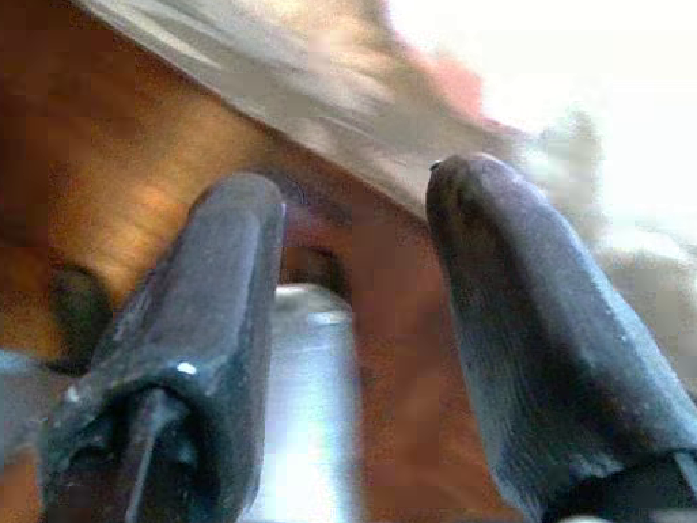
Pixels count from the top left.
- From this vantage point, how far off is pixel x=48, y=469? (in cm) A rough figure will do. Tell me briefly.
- Seen from the camera, pixel x=48, y=469 lies at a depth of 6 cm.
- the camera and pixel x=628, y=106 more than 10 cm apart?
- yes
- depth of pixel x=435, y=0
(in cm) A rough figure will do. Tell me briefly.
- Measured from the camera, pixel x=435, y=0 is 19 cm away.
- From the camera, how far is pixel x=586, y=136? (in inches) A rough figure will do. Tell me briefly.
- From the viewpoint of this photo, pixel x=586, y=136 is 9 in away.
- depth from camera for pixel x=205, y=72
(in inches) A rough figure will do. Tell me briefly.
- From the viewpoint of this photo, pixel x=205, y=72 is 15 in away.
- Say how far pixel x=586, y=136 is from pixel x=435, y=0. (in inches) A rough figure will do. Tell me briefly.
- A straight line from pixel x=586, y=136 to pixel x=435, y=0 would be 3 in long.
